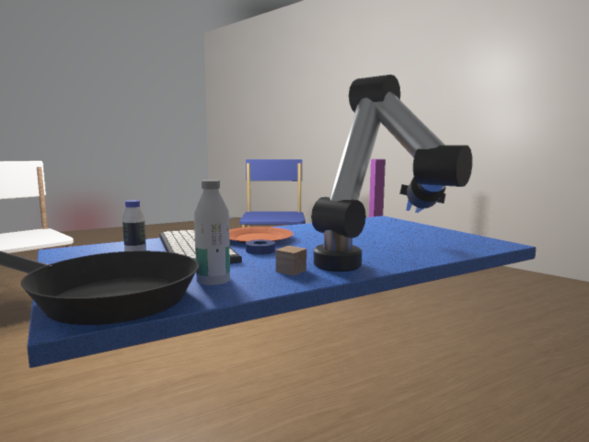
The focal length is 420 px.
Tell me whether the plate at (259, 234) is closer to the camera than the block at (291, 260). True or false?
Answer:
false
Would you say the surface at (134, 261) or the bottle at (133, 226) is farther from the camera?
Answer:
The bottle at (133, 226) is more distant.
How much is the distance from the block at (291, 260) to the surface at (362, 79), in centimeters?
Answer:
approx 38.9 centimetres
Depth estimate for the surface at (33, 165), please. (Unit: centimeters)
Answer:
It's about 233.9 centimetres away.
Work out how far the surface at (126, 278) is from the camera's viewpoint. (Unit: centimeters)
Answer:
Depth: 71.2 centimetres.
Of the surface at (387, 404) and the surface at (362, 79), which one is farther from the camera?
Answer:
The surface at (387, 404) is further.
